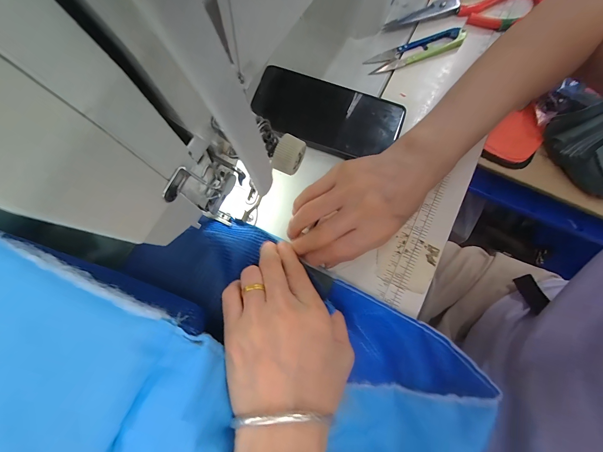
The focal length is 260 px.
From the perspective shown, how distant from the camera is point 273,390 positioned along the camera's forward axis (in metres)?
0.158

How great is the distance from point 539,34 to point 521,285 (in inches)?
12.42

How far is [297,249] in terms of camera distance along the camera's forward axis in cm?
23.4

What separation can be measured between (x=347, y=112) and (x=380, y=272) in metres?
0.174

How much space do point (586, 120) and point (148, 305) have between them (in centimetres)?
75.9

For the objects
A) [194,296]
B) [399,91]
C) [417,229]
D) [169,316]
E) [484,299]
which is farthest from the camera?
[484,299]

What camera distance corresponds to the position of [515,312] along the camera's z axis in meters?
0.348

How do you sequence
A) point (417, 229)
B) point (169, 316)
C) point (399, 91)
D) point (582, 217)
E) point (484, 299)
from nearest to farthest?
point (169, 316) < point (417, 229) < point (399, 91) < point (484, 299) < point (582, 217)

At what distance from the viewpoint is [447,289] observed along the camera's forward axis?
409mm

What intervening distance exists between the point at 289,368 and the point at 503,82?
0.287 metres

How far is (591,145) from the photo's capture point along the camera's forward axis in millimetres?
481

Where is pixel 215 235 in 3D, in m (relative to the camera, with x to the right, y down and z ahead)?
(-0.081, 0.009, 0.240)

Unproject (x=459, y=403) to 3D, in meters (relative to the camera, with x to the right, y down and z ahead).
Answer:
(0.118, 0.132, 0.191)

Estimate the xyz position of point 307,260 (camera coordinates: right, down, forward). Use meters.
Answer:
(0.006, 0.032, 0.237)

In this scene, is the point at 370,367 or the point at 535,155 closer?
the point at 370,367

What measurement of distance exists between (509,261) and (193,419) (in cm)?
51.4

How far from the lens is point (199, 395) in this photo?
15.8cm

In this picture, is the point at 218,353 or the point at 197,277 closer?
the point at 218,353

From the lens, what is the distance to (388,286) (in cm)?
24.5

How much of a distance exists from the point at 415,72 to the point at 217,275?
311mm

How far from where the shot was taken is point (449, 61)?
309 millimetres

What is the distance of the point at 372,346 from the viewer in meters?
0.225

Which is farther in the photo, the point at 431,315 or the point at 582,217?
the point at 582,217
